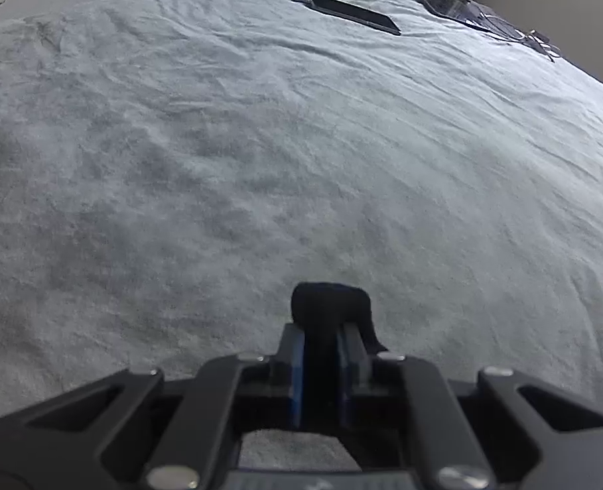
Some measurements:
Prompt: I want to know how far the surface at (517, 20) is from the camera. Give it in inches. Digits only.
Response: 78.8

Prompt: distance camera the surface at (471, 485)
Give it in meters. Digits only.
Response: 0.062

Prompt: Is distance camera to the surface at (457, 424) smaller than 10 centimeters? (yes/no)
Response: yes

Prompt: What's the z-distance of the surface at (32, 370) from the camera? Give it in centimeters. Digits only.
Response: 19.8

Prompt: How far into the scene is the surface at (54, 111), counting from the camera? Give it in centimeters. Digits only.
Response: 32.3

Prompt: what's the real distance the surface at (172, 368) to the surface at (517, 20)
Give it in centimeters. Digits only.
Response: 235.3

